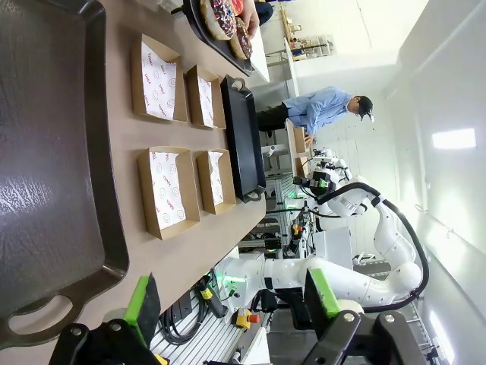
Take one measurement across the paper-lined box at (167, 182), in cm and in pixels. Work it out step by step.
Actual size ≈ 15.5 cm
Edge pixels: (162, 147), (175, 234)
Size in the image = √((175 − 162)² + (234 − 147)²) = 88 px
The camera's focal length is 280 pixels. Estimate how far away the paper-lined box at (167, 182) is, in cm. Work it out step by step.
Depth = focal length × actual size ÷ size in the image = 280 × 15.5 ÷ 88 = 49.3 cm
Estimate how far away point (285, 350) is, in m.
3.48
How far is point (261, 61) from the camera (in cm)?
155.5
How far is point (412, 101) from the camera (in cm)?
317.8
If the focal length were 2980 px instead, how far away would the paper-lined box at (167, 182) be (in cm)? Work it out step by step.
Depth = focal length × actual size ÷ size in the image = 2980 × 15.5 ÷ 88 = 524.9 cm
